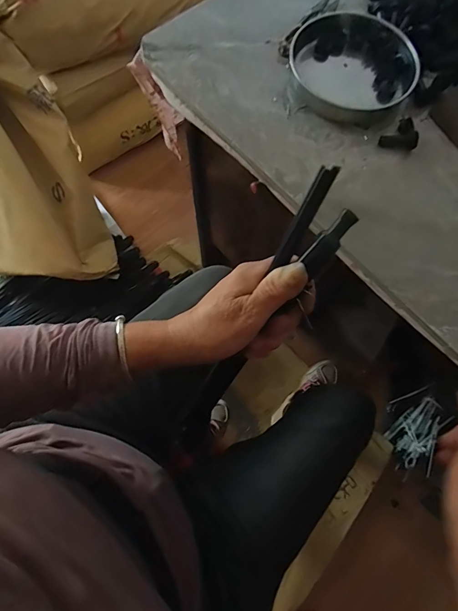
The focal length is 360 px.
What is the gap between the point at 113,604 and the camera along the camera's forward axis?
21.7 cm

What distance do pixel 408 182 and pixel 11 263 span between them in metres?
0.981

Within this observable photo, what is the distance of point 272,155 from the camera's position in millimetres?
395

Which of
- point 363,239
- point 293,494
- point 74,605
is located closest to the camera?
point 74,605

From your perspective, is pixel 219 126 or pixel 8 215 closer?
pixel 219 126

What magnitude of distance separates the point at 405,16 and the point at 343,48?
8.2cm

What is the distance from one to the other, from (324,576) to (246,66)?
1.219 metres

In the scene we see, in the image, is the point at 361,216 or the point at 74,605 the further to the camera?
the point at 361,216

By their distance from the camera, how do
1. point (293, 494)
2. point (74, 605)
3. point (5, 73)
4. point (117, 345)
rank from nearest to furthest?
point (74, 605) → point (117, 345) → point (293, 494) → point (5, 73)

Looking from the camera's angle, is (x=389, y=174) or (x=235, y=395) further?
(x=235, y=395)

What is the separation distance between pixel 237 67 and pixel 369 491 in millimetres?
1061

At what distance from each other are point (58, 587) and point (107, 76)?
1.239 meters

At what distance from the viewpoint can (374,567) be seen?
36.88 inches

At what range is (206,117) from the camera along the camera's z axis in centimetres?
41.7

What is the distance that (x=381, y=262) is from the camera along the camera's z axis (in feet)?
1.180

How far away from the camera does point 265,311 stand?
264 millimetres

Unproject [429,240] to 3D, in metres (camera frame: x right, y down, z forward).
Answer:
(0.206, -0.067, 0.373)

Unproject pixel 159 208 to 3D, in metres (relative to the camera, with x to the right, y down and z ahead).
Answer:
(-0.244, -0.342, 1.276)

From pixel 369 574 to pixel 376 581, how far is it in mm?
26

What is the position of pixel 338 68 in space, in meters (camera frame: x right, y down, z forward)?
(0.133, -0.288, 0.442)

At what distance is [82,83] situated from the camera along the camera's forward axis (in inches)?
41.68

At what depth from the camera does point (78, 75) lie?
3.436ft

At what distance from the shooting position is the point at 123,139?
4.089ft
